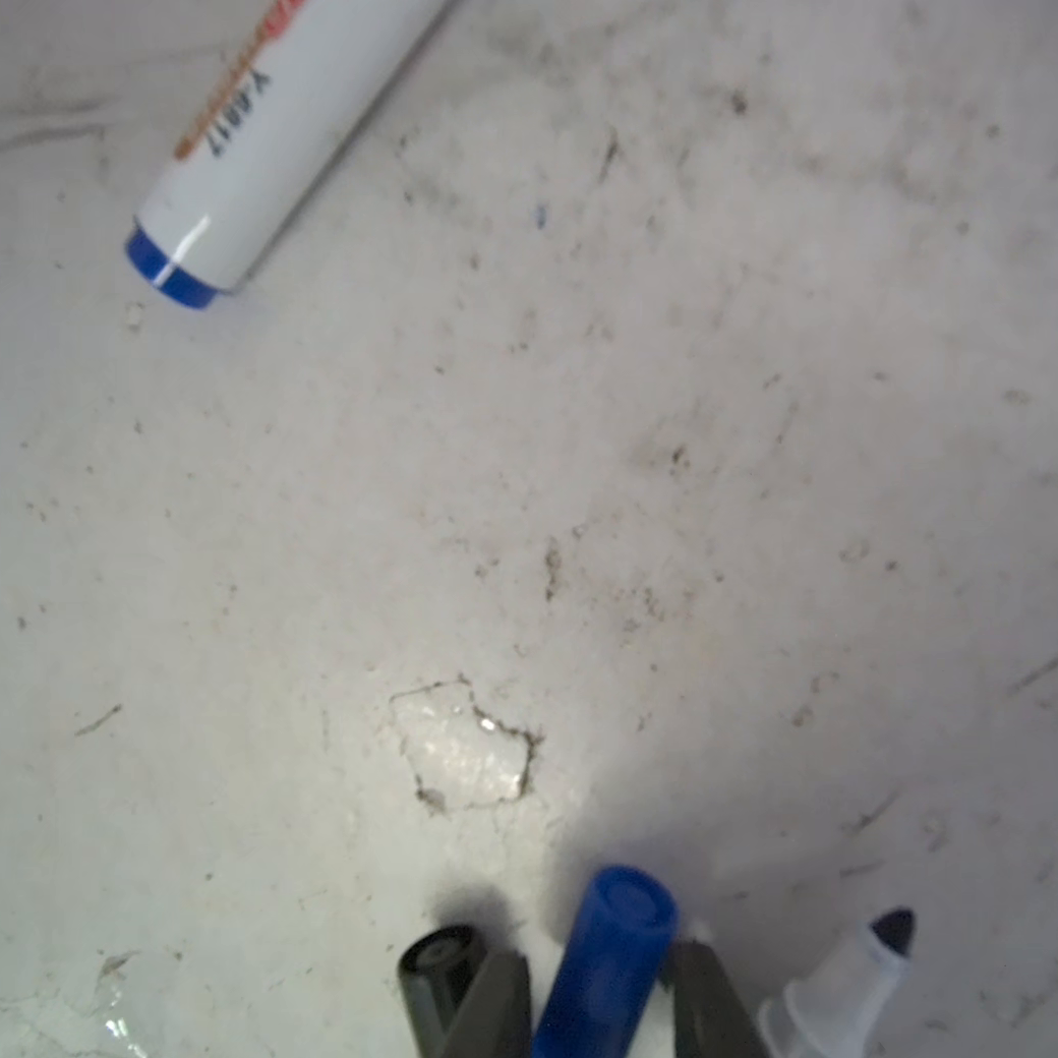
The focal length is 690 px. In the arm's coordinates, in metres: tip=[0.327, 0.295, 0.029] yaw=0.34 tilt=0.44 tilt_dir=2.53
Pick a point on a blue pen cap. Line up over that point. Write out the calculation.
Blue pen cap: at (605, 1004)
Going straight down, the gripper lands at: (595, 987)
Error right in the picture ≈ 0.002 m
Error up in the picture ≈ -0.002 m
Picture right, in the arm's axes = (cos(yaw), sin(yaw)) = (cos(0.34), sin(0.34)) = (0.943, 0.333)
Picture up, in the arm's axes = (-sin(yaw), cos(yaw)) = (-0.333, 0.943)
Move = error right × picture right + error up × picture up = 0.002 × (0.943, 0.333) + (-0.002) × (-0.333, 0.943) = (0.003, -0.001) m
New position = tip + move = (0.327, 0.295) + (0.003, -0.001) = (0.330, 0.294) m
Length of the move = √(0.003² + (-0.001)²) = 0.003 m
Lined up before moving (within 0.02 m)? 0.003 < 0.02, so yes
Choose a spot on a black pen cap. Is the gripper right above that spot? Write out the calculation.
Black pen cap: at (435, 977)
Going straight down, the gripper lands at: (595, 987)
Error right in the picture ≈ -0.024 m
Error up in the picture ≈ -0.003 m
Picture right, in the arm's axes = (cos(yaw), sin(yaw)) = (cos(0.34), sin(0.34)) = (0.943, 0.333)
Picture up, in the arm's axes = (-sin(yaw), cos(yaw)) = (-0.333, 0.943)
Move = error right × picture right + error up × picture up = -0.024 × (0.943, 0.333) + (-0.003) × (-0.333, 0.943) = (-0.022, -0.011) m
New position = tip + move = (0.327, 0.295) + (-0.022, -0.011) = (0.305, 0.284) m
Length of the move = √((-0.022)² + (-0.011)²) = 0.025 m
Lined up (within 0.02 m)? 0.025 ≥ 0.02, so no
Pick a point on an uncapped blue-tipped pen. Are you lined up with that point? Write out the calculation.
Uncapped blue-tipped pen: at (842, 1004)
Going straight down, the gripper lands at: (595, 987)
Error right in the picture ≈ 0.033 m
Error up in the picture ≈ -0.002 m
Picture right, in the arm's axes = (cos(yaw), sin(yaw)) = (cos(0.34), sin(0.34)) = (0.943, 0.333)
Picture up, in the arm's axes = (-sin(yaw), cos(yaw)) = (-0.333, 0.943)
Move = error right × picture right + error up × picture up = 0.033 × (0.943, 0.333) + (-0.002) × (-0.333, 0.943) = (0.032, 0.009) m
New position = tip + move = (0.327, 0.295) + (0.032, 0.009) = (0.359, 0.304) m
Length of the move = √(0.032² + 0.009²) = 0.033 m
Lined up (within 0.02 m)? 0.033 ≥ 0.02, so no
